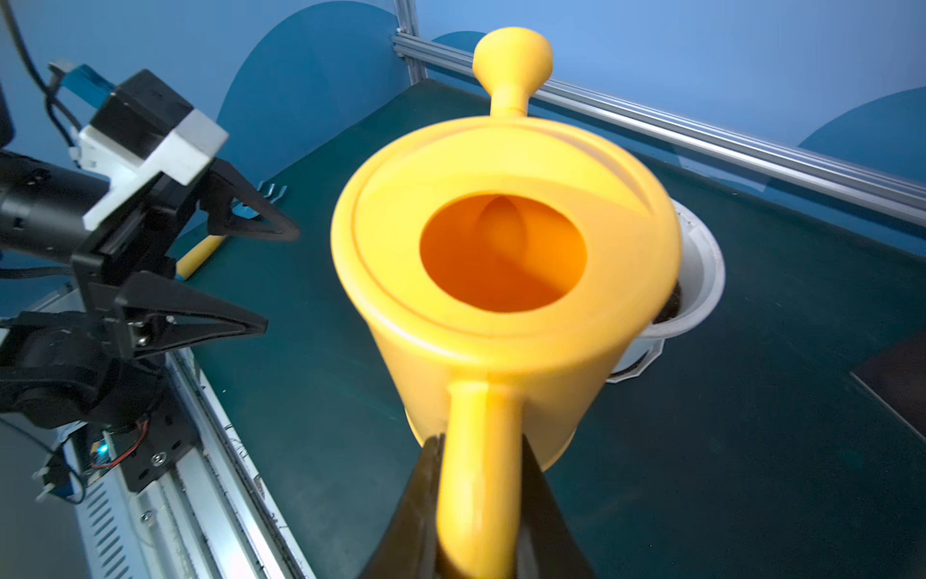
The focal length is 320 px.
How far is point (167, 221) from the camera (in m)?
0.22
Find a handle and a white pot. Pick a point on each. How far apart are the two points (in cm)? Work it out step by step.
Handle: at (480, 471), depth ≈ 5.4 cm
White pot: at (702, 274), depth ≈ 29.4 cm
Offset across the image ≈ 21.7 cm
Depth offset = 29.4 - 5.4 = 24.0 cm
Straight-line distance = √(offset across the image² + depth offset²) = √(21.7² + 24.0²) = 32.4 cm
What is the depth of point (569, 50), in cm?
57.9
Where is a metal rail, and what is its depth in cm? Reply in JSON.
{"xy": [763, 158], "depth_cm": 46.5}
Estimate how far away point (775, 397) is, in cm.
36.2
